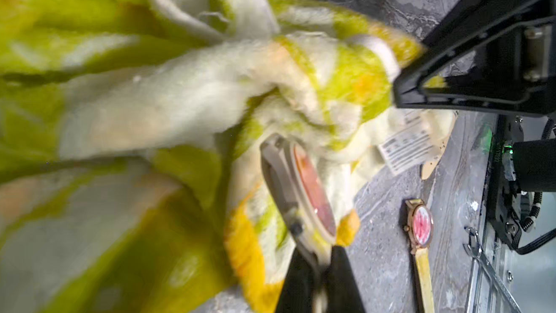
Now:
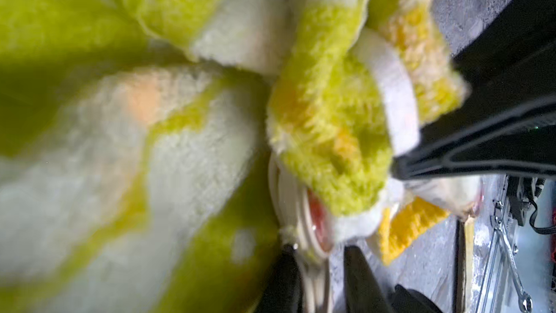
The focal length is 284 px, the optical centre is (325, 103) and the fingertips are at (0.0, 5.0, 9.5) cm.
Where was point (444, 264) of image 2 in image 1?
[398, 299]
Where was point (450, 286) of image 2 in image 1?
out of view
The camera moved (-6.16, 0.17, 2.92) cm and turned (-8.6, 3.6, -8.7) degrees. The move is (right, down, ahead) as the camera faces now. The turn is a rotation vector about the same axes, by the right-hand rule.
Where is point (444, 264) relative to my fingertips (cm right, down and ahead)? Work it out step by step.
Same point in image 1: (398, 299)
Lens distortion: small
Corrected for the turn = (398, 299) rotated by (8.6, -3.6, 8.7) degrees = (350, 246)
Parallax in x = 350 - 444 = -94 px
Pixels from centre = 350 - 325 = 25 px
Depth = (focal length × move right - pixels from centre × move ahead) / parallax = (284 × (-6.16) - 25 × 2.92) / (-94) = (-1749.44 - 73) / (-94) = -1822.44 / (-94) = 19.4 cm
Right of the camera ≈ 8.2 cm
Down from the camera ≈ 10.4 cm
Offset = (right, down, depth) - fingertips = (8.2, 10.4, 19.4) - (0.0, 5.0, 9.5) = (8.2, 5.4, 9.9) cm
Between the fingers? no
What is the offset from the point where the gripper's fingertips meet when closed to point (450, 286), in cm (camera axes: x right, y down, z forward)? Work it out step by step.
Same point in image 1: out of view, so can't triangulate
Estimated depth ≈ 20.4 cm
Right of the camera ≈ 9.0 cm
Down from the camera ≈ 12.3 cm
Offset = (right, down, depth) - fingertips = (9.0, 12.3, 20.4) - (0.0, 5.0, 9.5) = (9.0, 7.3, 10.9) cm
Between the fingers? no
